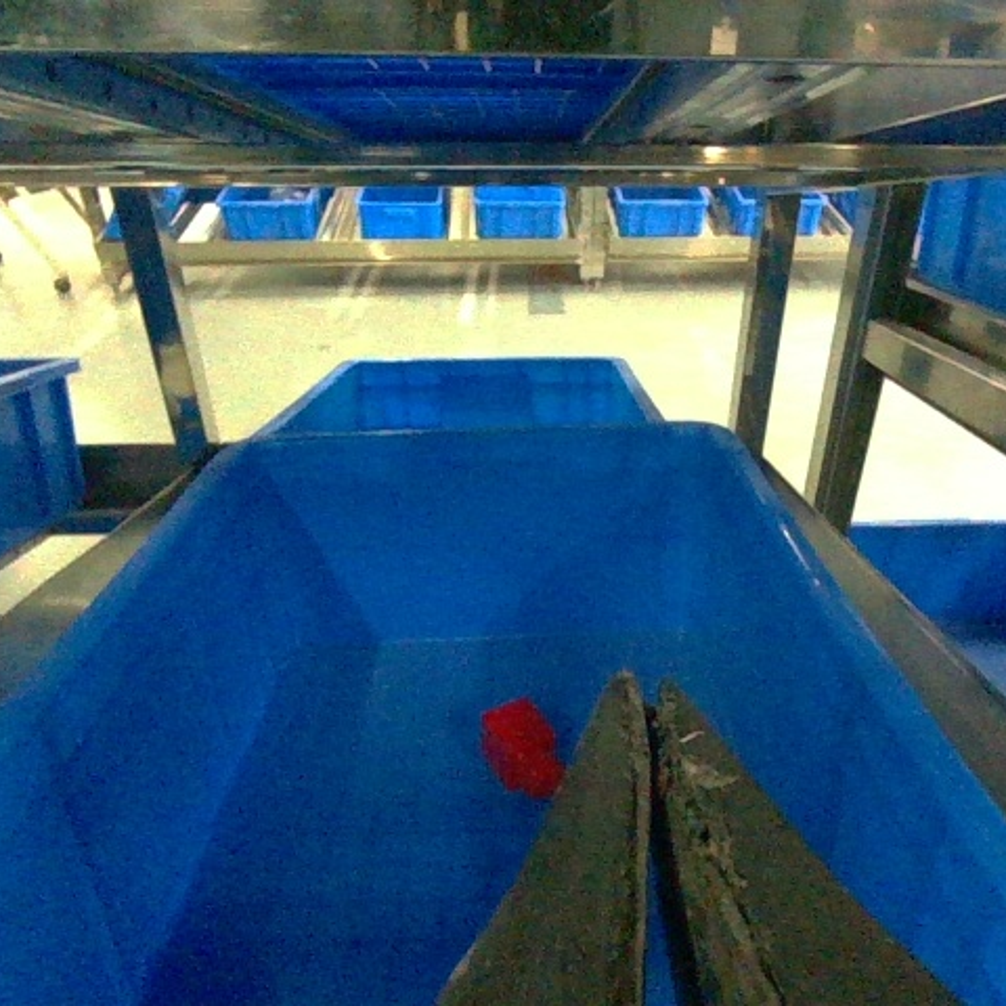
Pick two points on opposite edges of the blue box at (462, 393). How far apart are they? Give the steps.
Real size ≈ 33.0 cm
Edge pixels: (301, 398), (641, 388)
Size in pixels = sqrt((641 - 301)^2 + (398 - 388)^2) = 340 px
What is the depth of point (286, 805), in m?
0.47
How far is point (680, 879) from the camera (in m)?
0.08
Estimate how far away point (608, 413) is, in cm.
94.6
